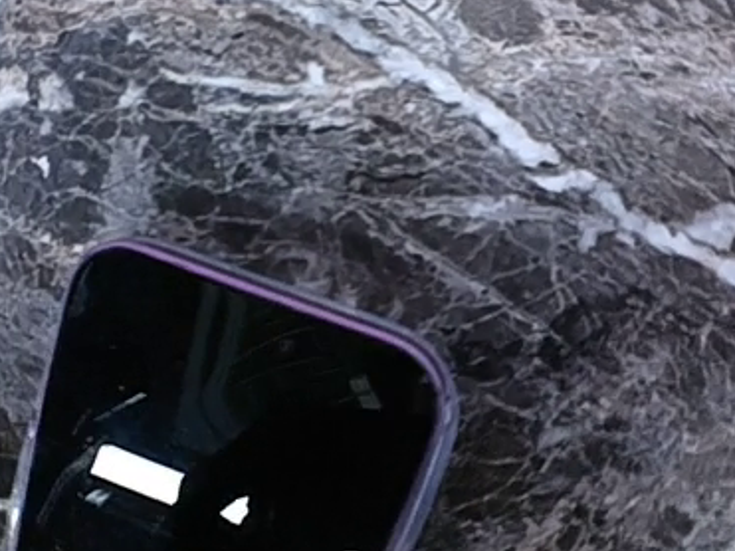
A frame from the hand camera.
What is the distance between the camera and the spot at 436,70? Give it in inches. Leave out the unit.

5.0

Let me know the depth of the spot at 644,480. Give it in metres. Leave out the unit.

0.120

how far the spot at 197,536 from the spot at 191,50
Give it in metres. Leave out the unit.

0.096

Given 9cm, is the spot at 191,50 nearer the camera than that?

Nope

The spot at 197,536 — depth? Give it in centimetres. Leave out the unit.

11.6

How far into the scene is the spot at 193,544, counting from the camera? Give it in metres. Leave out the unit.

0.116

